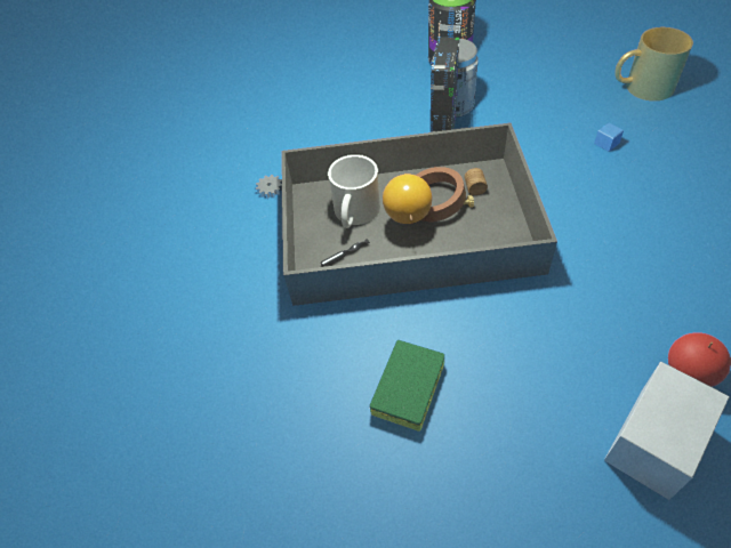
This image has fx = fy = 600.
Q: Which is at a greater distance from the camera, the spot at <464, 428> or the cylinder at <475, 182>? Use a full sentence.
A: Of the spot at <464, 428> and the cylinder at <475, 182>, the more distant from the viewpoint is the cylinder at <475, 182>.
Q: What's the z-distance of the cube at <609, 137> from the camera? Use a full sentence.
A: The depth of the cube at <609, 137> is 101.2cm.
Q: How far is the spot at <473, 101> from me, looking through this camera? Use a full sentence.
A: The estimated depth of the spot at <473, 101> from the camera is 110.7cm.
Q: Report the depth value at the box at <667, 430>. Use a full sentence.
A: The box at <667, 430> has a depth from the camera of 65.2cm.
Q: What distance is there between the cube at <609, 137> and the cylinder at <475, 182>? Use a full sentence.
A: Measured in 3D, the distance from the cube at <609, 137> to the cylinder at <475, 182> is 25.4cm.
Q: What depth would a depth sensor at the camera report for the spot at <318, 290>? Use a full sentence.
A: Along the camera's viewing axis, the spot at <318, 290> is 85.9cm out.
Q: Work out whether the spot at <551, 199> or the spot at <222, 24> is the more distant one. Use a full sentence.
A: As for the spot at <551, 199> and the spot at <222, 24>, the farther away is the spot at <222, 24>.
